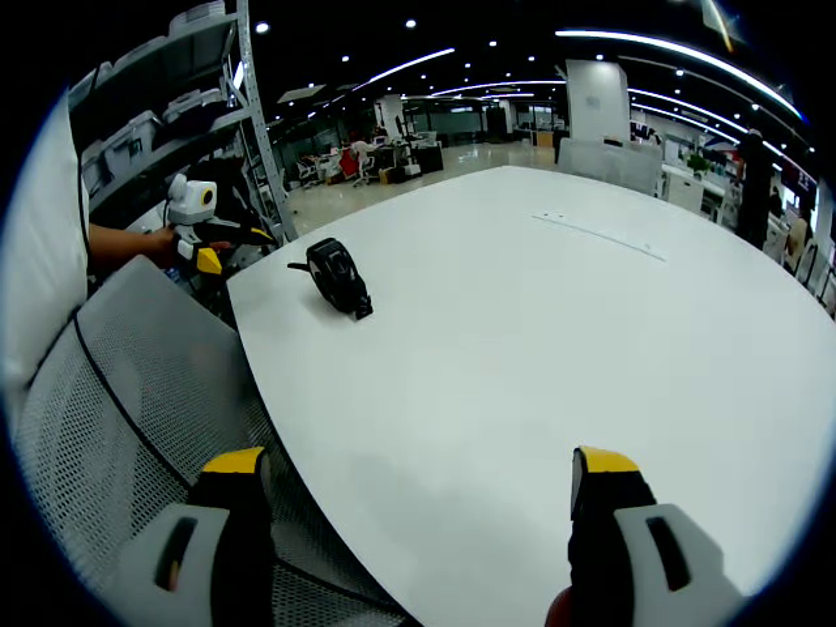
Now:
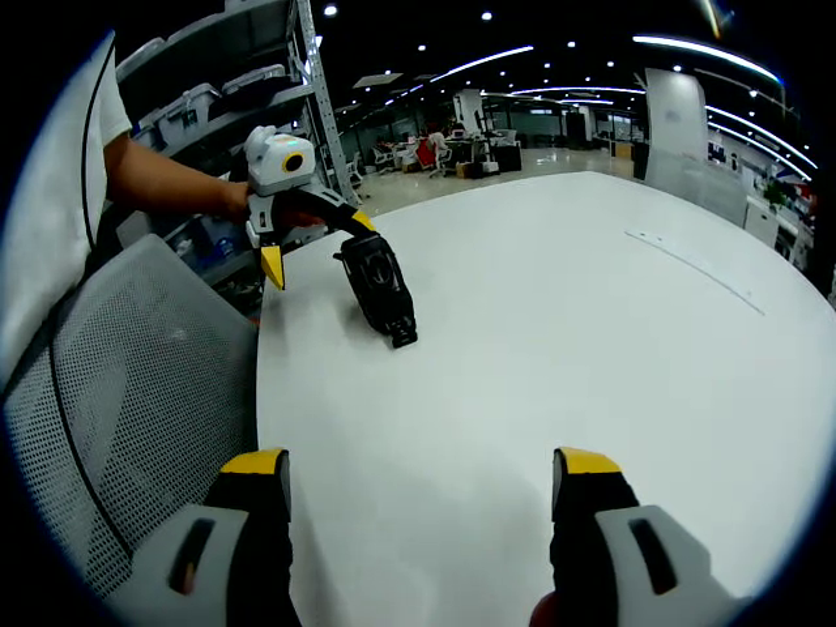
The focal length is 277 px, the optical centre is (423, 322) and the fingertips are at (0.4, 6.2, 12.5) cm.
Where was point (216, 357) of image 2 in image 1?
[212, 359]
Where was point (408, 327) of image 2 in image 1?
[365, 304]
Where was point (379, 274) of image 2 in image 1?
[341, 267]
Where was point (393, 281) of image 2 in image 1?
[350, 272]
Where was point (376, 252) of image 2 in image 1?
[336, 252]
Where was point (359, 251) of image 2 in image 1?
[323, 252]
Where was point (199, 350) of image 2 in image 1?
[197, 355]
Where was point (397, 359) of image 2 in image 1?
[361, 331]
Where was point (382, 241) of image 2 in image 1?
[338, 243]
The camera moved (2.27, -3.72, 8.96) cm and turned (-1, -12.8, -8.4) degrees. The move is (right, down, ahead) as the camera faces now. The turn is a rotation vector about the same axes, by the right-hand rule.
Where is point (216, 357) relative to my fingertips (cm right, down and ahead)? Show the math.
Match in image 1: (212, 359)
Lens distortion: noticeable, but triangulation still works here
Corrected for the turn = (212, 359) rotated by (1, 12.8, 8.4) degrees = (295, 327)
Parallax in x = 295 − 216 = 79 px
Pixels from centre = 295 − 423 = -128 px
Depth = (focal length × move right − pixels from centre × move ahead) / parallax = (277 × 2.27 − (-128) × 8.96) / 79 = (628.79 − (-1146.88)) / 79 = 1775.67 / 79 = 22.5 cm
Right of the camera ≈ -21.3 cm
Down from the camera ≈ 3.5 cm
From the fingertips = (right, down, depth) − fingertips = (-21.3, 3.5, 22.5) − (0.4, 6.2, 12.5) = (-21.7, -2.7, 10.0) cm
Is that point where the fingertips would close? no
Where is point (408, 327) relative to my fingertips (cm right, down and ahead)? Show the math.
Match in image 1: (365, 304)
Lens distortion: small
Corrected for the turn = (365, 304) rotated by (1, 12.8, 8.4) degrees = (431, 296)
Parallax in y = 296 − 327 = -31 px
Pixels from centre = 296 − 322 = -26 px
Depth = (focal length × move down − pixels from centre × move ahead) / parallax = (277 × (-3.72) − (-26) × 8.96) / (-31) = (-1030.44 − (-232.96)) / (-31) = -797.48 / (-31) = 25.7 cm
Right of the camera = (x − centre x) × depth / focal length = (408 − 423) × 25.7 / 277 = -1.4 cm
Down from the camera = (y − centre y) × depth / focal length = (327 − 322) × 25.7 / 277 = 0.5 cm
From the fingertips = (right, down, depth) − fingertips = (-1.4, 0.5, 25.7) − (0.4, 6.2, 12.5) = (-1.8, -5.7, 13.2) cm
Is that point where the fingertips would close? no
